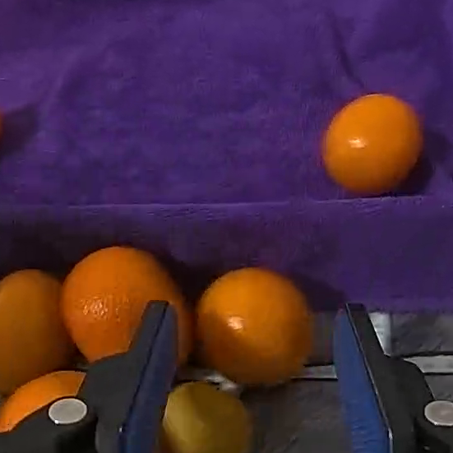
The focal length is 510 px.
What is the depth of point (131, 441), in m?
0.071
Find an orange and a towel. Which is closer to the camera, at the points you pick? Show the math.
Orange: at (371, 139), depth ≈ 15.8 cm
Towel: at (165, 94), depth ≈ 23.2 cm
Depths: 15.8 < 23.2
Answer: orange
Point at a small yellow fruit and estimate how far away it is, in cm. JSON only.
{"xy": [206, 421], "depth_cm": 11.6}
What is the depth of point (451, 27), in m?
0.216
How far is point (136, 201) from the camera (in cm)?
18.8
